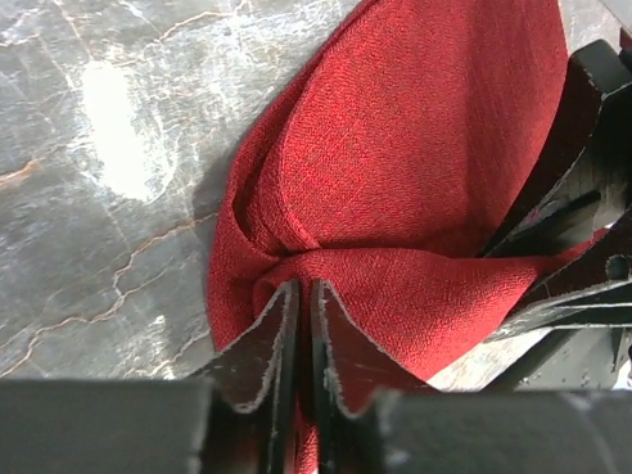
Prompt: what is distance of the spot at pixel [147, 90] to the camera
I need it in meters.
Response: It's 0.122 m away.

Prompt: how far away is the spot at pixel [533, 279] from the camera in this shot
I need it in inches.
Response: Looks like 7.8 in.

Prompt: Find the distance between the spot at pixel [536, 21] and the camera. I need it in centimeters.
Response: Approximately 21.1 cm.

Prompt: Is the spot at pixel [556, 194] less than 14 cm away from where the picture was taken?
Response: no

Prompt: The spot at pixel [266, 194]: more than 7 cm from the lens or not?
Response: yes

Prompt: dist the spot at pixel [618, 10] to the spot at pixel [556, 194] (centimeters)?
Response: Straight line: 9.1 cm.

